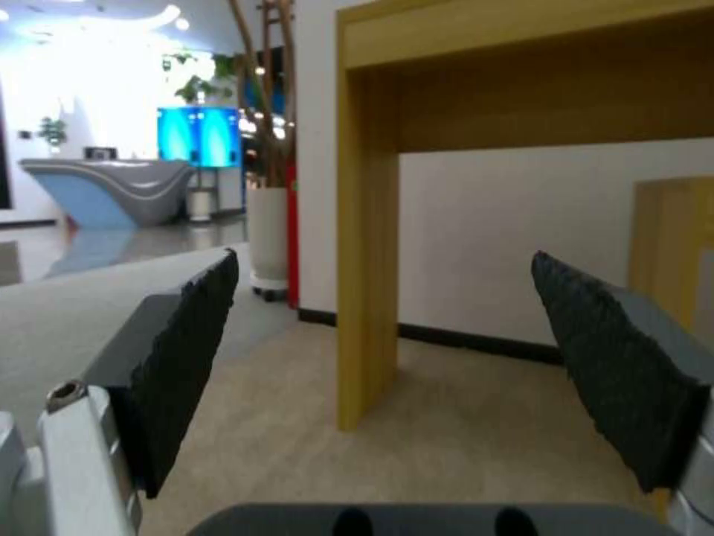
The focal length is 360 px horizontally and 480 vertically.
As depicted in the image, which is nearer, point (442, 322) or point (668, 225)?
point (668, 225)

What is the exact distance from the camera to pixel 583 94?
0.874 meters

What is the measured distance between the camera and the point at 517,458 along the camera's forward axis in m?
0.815

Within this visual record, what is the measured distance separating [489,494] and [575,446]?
0.286 m

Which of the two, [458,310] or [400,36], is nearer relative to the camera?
[400,36]

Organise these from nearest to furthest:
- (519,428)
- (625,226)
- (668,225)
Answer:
1. (668,225)
2. (519,428)
3. (625,226)

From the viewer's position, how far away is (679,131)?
0.833 meters

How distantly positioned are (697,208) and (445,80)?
60.4 centimetres

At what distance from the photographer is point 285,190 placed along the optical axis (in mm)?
1898

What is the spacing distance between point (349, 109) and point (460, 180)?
0.648 m

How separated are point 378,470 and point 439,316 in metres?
0.705

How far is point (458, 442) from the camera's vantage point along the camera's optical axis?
86.7cm

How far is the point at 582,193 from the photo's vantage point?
1.179 meters

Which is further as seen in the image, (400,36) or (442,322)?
(442,322)

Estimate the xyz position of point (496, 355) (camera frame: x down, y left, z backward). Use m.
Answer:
(0.230, -0.498, -1.304)

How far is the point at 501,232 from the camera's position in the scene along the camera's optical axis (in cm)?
129.2

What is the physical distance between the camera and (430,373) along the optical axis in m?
1.197

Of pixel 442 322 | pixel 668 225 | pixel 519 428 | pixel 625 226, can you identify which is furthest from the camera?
pixel 442 322

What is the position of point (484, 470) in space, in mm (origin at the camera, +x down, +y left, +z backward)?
(325, -273, -781)

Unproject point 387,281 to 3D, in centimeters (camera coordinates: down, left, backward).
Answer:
(2.6, -9.0, -111.7)

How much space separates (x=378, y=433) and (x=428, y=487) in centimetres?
19.5

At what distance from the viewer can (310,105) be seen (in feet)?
5.142

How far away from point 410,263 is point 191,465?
3.061ft
